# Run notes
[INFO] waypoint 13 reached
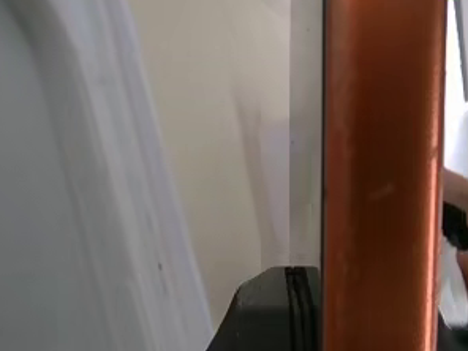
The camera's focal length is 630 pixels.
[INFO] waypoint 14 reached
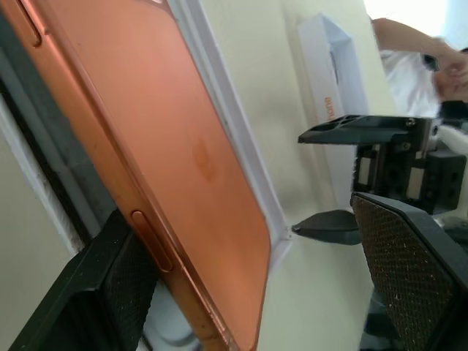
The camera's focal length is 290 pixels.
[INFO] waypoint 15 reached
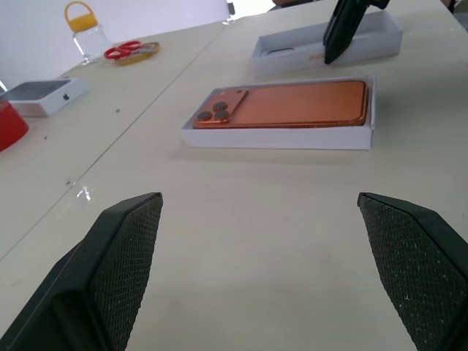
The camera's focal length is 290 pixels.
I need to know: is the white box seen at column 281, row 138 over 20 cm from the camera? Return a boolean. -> true
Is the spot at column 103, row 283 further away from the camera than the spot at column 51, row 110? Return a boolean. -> false
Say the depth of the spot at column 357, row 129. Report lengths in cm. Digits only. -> 21.1
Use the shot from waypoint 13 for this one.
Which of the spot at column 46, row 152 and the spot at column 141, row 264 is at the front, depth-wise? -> spot at column 46, row 152
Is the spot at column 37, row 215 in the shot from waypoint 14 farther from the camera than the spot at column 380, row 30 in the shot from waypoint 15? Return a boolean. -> false
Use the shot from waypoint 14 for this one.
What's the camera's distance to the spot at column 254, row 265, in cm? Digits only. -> 13.1
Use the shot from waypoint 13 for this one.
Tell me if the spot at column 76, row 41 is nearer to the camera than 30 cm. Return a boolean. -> true
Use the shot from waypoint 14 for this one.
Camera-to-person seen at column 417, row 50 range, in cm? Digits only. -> 91.9
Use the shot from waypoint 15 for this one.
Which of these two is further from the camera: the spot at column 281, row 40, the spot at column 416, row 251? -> spot at column 281, row 40
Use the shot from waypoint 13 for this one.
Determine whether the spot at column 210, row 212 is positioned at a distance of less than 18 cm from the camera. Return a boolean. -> false
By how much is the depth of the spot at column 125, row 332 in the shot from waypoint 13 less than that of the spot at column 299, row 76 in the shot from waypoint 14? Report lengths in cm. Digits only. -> 9.9
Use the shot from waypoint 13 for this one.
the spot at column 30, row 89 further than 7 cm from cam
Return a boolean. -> true
